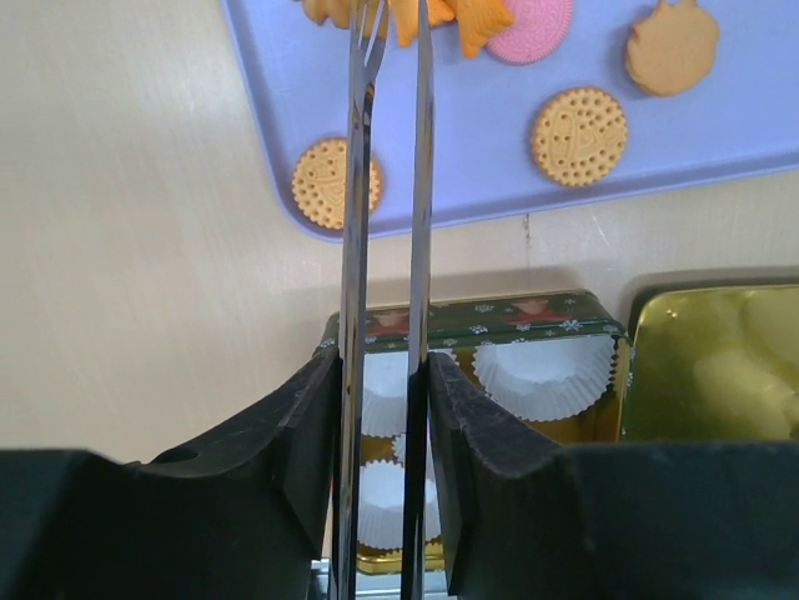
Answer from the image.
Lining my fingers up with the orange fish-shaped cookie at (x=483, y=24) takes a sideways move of 1.7 in to the right.
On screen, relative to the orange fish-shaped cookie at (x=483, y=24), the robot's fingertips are lower.
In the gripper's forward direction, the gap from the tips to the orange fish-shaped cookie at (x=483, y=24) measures 5.9 in.
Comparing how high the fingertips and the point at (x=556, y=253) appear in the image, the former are lower.
